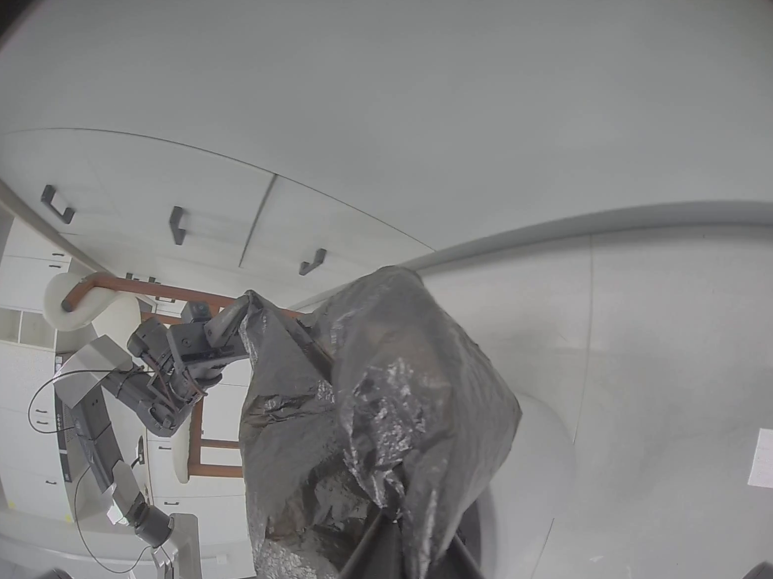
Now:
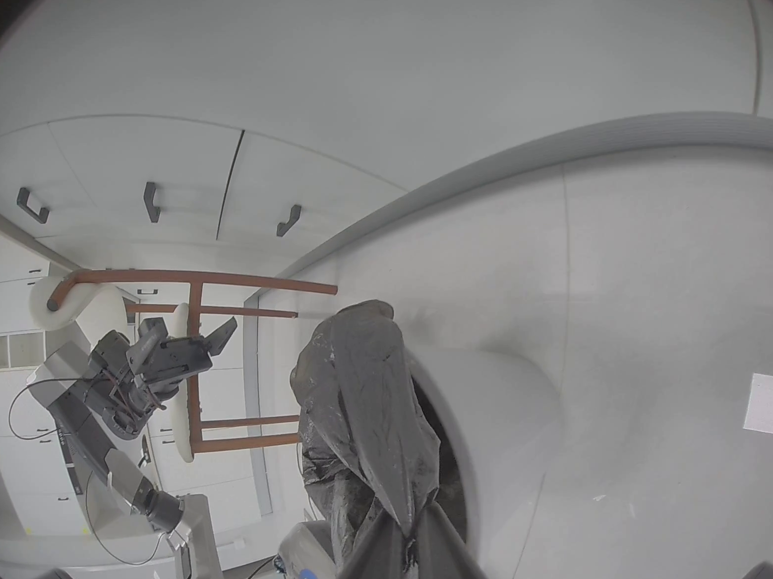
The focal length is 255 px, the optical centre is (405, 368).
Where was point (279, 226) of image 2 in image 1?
[303, 265]
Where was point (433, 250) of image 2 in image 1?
[453, 306]
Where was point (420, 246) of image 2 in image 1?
[440, 300]
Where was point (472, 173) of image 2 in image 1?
[500, 234]
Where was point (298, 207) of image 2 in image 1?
[324, 251]
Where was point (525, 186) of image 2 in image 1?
[552, 253]
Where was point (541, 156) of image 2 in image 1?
[572, 224]
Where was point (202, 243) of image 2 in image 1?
[225, 268]
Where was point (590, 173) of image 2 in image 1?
[619, 245]
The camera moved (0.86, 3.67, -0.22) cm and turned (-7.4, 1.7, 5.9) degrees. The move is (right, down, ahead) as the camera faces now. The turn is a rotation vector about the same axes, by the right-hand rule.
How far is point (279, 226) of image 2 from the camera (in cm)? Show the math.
Same point in image 1: (303, 265)
Lens distortion: too large to triangulate
Estimated depth ≈ 40.2 cm
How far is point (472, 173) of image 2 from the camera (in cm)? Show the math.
Same point in image 1: (500, 234)
Lens distortion: too large to triangulate
Estimated depth ≈ 31.6 cm
